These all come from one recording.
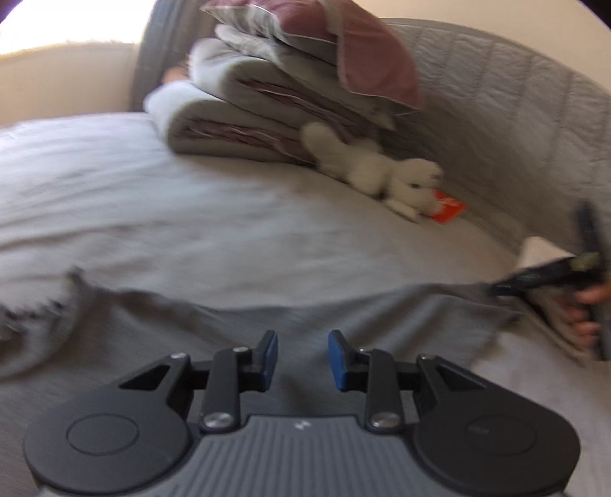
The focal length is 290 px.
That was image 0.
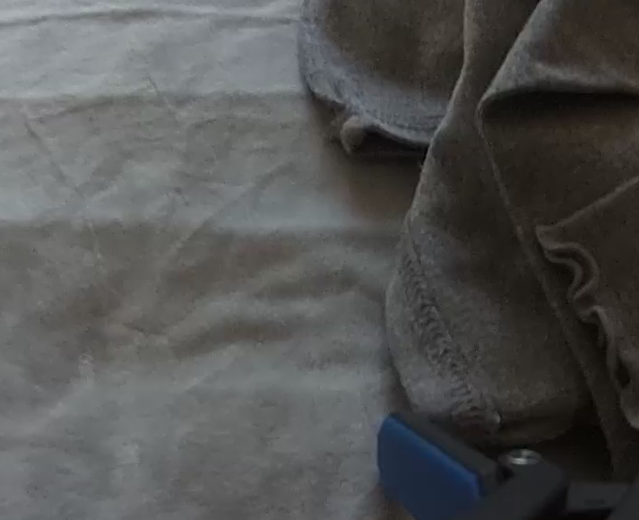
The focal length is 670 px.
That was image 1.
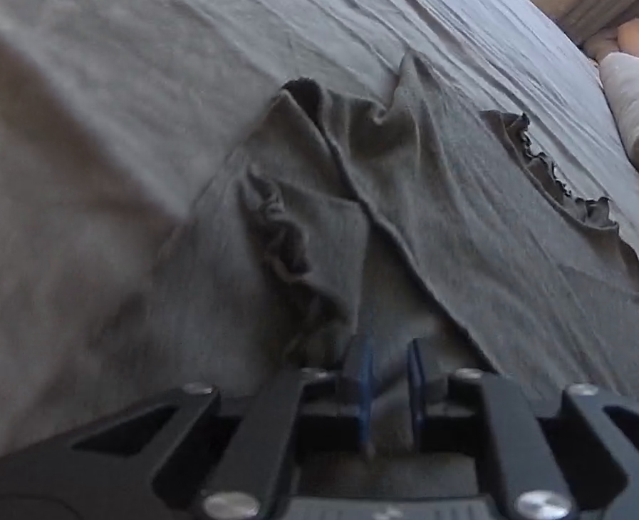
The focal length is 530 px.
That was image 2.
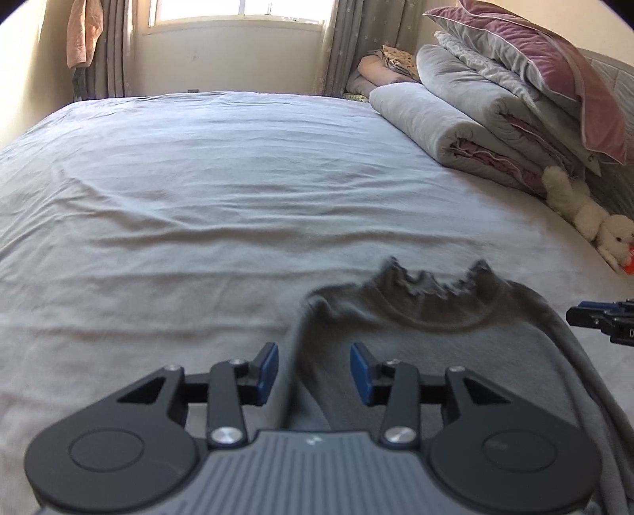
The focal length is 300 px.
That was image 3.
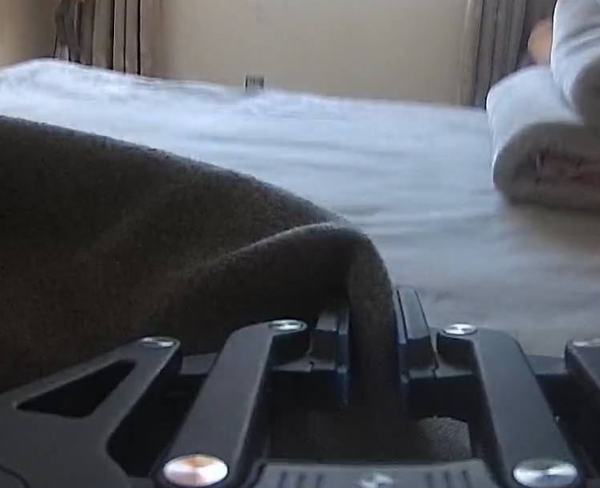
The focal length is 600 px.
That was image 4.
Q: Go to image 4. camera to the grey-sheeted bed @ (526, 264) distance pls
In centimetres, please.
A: 60.9 cm.
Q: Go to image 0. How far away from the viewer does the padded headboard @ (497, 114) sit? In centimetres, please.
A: About 59.0 cm from the camera.
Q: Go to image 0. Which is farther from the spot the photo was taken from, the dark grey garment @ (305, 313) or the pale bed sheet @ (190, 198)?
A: The pale bed sheet is the farther one.
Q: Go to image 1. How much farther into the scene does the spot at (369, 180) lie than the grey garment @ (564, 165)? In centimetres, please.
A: 4.9 cm behind.
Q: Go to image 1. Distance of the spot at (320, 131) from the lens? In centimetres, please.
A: It's roughly 22.9 cm from the lens.
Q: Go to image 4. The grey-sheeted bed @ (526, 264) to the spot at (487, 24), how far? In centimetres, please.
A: I'd say 195.4 cm.
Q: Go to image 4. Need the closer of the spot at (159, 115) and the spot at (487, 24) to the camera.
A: That would be the spot at (159, 115).
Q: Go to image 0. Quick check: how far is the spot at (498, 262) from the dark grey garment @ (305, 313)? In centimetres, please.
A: Just about 47.6 cm.
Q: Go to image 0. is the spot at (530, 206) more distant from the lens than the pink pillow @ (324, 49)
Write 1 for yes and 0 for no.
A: 1
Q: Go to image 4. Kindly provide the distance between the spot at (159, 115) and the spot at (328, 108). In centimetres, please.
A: The distance is about 42.0 cm.
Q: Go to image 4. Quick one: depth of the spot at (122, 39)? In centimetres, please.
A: Its depth is about 260.2 cm.
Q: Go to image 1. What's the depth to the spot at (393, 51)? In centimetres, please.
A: Somewhere near 25.3 cm.
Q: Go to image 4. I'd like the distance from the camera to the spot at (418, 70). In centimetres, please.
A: 249.9 cm.
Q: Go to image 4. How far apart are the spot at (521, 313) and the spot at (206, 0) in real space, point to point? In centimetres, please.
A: Around 249.0 cm.
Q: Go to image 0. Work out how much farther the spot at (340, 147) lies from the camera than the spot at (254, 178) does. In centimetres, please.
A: by 8.8 cm
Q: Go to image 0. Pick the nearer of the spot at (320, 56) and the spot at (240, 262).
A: The spot at (240, 262) is nearer.
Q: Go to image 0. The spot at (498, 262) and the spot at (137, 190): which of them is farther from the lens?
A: The spot at (498, 262) lies farther out.
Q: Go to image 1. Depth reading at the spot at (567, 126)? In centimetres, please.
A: Depth: 17.0 cm.
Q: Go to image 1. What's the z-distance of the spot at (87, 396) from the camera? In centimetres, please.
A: I'd say 16.3 cm.
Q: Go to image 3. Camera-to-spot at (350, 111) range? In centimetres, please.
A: 93.3 cm, roughly.
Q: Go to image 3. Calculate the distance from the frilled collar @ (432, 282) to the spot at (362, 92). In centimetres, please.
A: Straight line: 194.1 cm.
